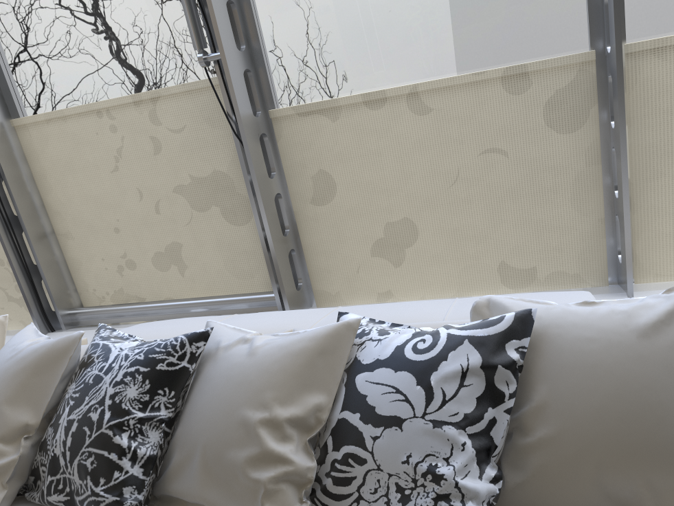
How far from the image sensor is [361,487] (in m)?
1.38

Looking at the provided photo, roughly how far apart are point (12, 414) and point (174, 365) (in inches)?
20.5

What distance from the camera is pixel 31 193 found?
340 centimetres

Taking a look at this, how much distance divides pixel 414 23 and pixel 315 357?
171 cm

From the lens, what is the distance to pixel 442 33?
8.60 feet

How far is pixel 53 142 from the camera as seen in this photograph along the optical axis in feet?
10.7

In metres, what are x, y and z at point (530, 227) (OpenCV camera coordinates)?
(0.88, -0.12, 2.77)

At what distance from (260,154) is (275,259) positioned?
1.63 feet

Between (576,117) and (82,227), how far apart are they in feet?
8.60

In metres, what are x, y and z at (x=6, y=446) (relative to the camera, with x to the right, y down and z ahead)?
(-0.94, 0.55, 1.73)

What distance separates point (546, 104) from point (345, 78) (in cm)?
89

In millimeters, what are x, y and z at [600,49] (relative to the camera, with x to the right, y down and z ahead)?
(1068, -825, 2466)

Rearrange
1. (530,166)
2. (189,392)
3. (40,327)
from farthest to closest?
(40,327), (530,166), (189,392)

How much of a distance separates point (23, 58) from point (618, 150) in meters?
2.93

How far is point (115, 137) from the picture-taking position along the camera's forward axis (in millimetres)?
3151

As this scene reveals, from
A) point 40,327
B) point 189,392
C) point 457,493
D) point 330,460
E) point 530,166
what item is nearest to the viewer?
point 457,493

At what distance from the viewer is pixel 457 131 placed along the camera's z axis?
2.70m

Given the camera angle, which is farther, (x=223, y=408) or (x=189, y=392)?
(x=189, y=392)

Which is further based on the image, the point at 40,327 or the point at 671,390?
the point at 40,327

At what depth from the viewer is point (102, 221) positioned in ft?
11.1

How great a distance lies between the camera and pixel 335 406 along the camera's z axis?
4.95 ft

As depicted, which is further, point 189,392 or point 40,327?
point 40,327

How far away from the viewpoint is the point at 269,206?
2872mm
